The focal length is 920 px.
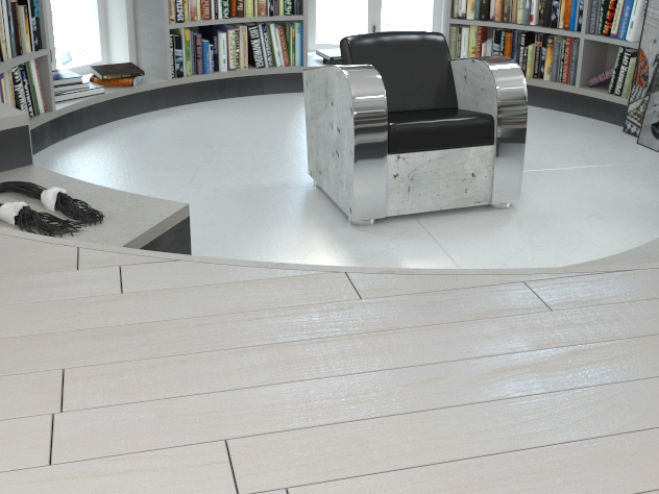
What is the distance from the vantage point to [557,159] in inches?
191

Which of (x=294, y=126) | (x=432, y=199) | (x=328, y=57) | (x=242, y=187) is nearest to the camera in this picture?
(x=432, y=199)

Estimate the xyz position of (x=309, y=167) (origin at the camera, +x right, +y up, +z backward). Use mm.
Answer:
(-97, 386, -4462)

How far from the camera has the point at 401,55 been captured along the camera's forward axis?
429cm

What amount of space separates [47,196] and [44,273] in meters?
0.85

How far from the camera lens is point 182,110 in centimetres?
567

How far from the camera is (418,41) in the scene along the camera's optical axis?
14.2 ft

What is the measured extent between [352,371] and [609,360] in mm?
448

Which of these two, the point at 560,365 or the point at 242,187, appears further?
the point at 242,187

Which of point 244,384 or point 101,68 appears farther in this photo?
point 101,68

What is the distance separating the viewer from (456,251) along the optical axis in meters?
3.74

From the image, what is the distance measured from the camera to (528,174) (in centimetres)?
463

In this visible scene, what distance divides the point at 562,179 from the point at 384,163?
116 cm

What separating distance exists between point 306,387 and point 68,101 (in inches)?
159

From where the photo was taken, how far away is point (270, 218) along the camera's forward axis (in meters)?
4.06

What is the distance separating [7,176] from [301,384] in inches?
70.5

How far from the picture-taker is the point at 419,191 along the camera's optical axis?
3.99 meters

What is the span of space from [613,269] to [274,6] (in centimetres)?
437

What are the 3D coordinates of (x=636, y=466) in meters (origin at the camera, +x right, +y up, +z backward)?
(0.44, -0.31, -1.32)

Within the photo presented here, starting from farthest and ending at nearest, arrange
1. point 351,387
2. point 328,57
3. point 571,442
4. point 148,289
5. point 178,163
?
point 328,57 → point 178,163 → point 148,289 → point 351,387 → point 571,442

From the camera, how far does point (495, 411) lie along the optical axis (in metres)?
1.45

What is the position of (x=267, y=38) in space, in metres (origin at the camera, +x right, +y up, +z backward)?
(-0.40, 1.36, -5.96)

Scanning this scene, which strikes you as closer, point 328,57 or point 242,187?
point 242,187
